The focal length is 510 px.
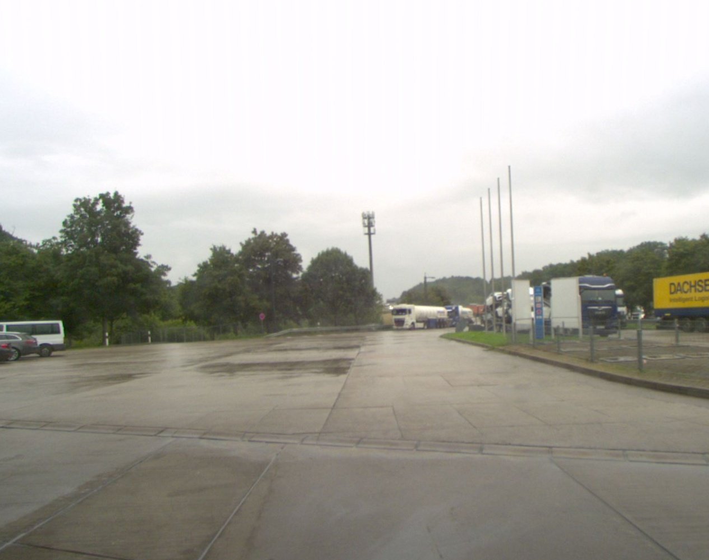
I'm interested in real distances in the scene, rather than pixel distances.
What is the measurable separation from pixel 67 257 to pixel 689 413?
146 ft

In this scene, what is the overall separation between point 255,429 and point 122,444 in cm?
183

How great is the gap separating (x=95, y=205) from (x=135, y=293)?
7.75 m

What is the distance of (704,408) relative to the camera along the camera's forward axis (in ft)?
26.5

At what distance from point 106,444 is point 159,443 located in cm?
81

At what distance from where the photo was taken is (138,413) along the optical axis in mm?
9651

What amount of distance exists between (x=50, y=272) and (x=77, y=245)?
128 inches

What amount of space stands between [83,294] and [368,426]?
137 ft

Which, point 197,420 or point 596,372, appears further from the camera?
point 596,372

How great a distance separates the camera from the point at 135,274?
148ft

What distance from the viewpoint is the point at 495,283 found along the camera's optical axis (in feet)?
111

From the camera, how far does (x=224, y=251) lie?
56573 millimetres

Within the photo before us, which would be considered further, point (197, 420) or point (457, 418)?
point (197, 420)

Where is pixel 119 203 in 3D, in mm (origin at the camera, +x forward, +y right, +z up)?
(46286, -20089, 6389)

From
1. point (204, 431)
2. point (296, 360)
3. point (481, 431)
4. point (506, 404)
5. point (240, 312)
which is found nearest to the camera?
point (481, 431)

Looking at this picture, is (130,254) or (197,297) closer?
(130,254)

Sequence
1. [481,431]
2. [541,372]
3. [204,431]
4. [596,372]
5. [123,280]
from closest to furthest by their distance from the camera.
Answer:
[481,431]
[204,431]
[596,372]
[541,372]
[123,280]

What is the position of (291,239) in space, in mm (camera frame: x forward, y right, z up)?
(65052, -7718, 4795)

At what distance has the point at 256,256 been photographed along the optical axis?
5974 centimetres

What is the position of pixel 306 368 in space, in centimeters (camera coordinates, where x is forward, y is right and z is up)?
(1708, -158, -301)

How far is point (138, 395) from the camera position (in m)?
12.0

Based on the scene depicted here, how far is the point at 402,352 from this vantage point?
914 inches

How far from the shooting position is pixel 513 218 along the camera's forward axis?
94.7 feet
